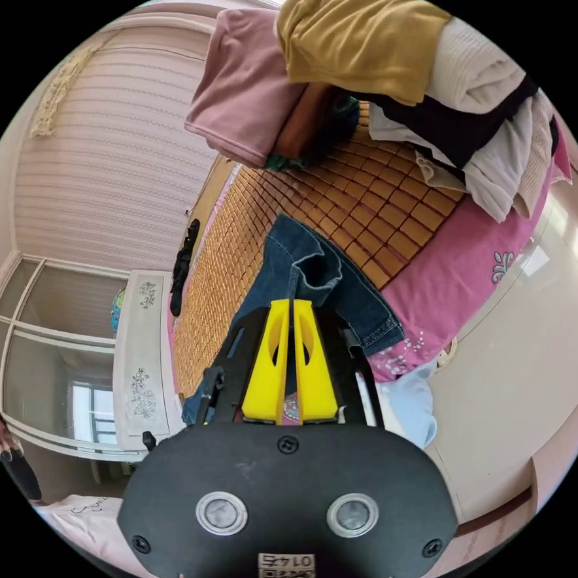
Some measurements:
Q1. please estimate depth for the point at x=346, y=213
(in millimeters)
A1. 304 millimeters

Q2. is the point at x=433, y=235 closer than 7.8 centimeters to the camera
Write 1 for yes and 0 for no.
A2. 0

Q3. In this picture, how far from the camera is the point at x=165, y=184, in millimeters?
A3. 1534 millimeters

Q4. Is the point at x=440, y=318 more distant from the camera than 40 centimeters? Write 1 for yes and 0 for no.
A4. 0

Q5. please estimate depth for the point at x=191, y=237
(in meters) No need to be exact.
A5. 1.37 meters

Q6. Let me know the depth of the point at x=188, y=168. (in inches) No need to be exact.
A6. 61 inches

